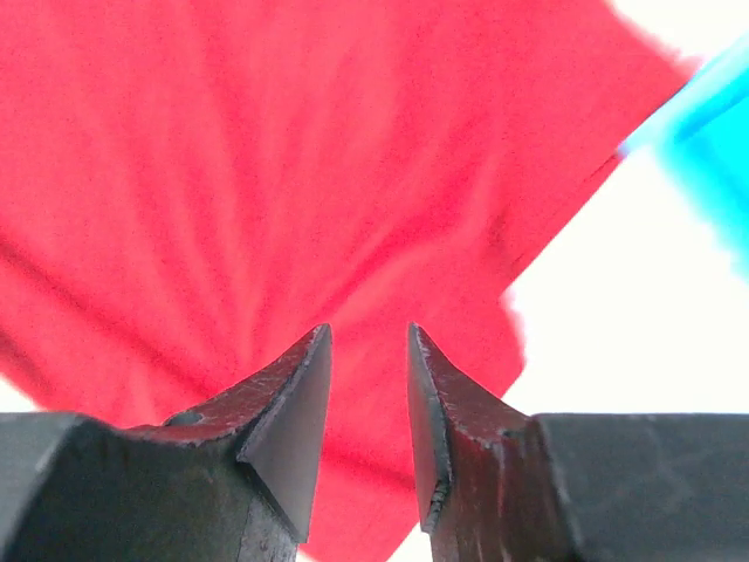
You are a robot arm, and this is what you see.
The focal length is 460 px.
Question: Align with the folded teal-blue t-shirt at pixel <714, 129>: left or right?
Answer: right

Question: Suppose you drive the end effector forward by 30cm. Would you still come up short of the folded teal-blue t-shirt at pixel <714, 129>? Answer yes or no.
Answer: no

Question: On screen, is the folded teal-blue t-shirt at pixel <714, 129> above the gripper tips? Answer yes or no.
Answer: yes

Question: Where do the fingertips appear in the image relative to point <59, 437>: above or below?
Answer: above

